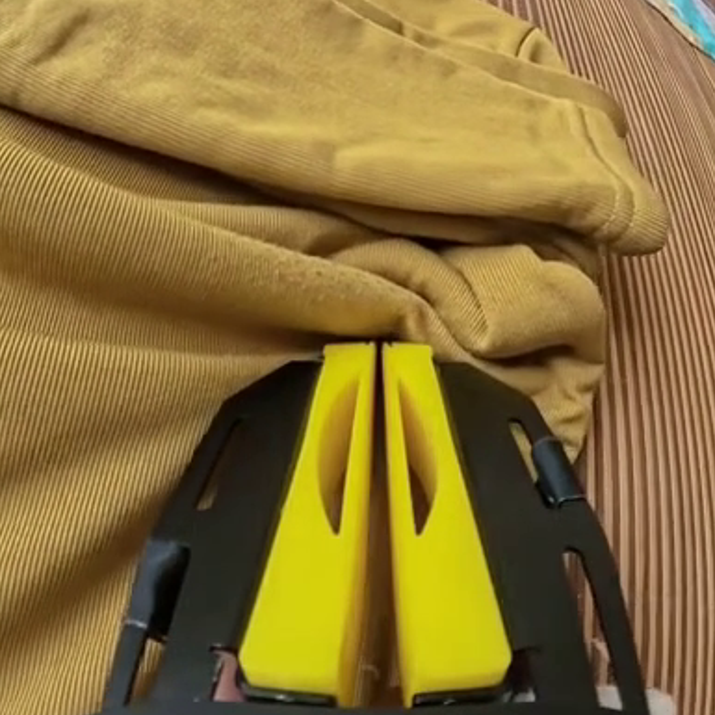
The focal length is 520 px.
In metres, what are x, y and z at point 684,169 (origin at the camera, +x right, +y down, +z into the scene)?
(0.274, -0.158, 0.367)

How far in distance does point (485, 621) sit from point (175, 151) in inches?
5.94

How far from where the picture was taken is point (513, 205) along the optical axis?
16.3 centimetres

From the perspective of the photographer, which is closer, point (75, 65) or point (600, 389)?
point (75, 65)

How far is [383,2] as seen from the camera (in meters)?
0.266

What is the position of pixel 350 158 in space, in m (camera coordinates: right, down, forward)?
(-0.002, -0.064, 0.158)

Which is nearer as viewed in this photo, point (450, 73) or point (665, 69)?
point (450, 73)

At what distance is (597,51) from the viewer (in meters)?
0.399

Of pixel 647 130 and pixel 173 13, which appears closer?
pixel 173 13

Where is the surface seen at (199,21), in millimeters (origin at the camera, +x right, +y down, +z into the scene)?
(-63, -133, 174)

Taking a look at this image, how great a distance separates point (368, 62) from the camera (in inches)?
8.29

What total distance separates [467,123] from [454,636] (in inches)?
8.01

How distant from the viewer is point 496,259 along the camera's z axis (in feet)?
0.564

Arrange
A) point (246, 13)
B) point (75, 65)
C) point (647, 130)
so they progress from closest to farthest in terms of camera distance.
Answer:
1. point (75, 65)
2. point (246, 13)
3. point (647, 130)

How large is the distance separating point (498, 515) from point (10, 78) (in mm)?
181

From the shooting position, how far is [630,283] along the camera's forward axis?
26.4 centimetres

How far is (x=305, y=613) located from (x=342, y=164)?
0.437 feet

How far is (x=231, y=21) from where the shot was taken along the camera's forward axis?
0.602ft

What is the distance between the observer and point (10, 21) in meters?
0.129

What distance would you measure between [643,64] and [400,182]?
1.537ft

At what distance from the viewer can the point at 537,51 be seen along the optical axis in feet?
0.960

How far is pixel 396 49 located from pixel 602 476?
21.6 cm

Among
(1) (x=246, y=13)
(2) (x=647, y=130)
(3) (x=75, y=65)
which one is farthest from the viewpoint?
(2) (x=647, y=130)
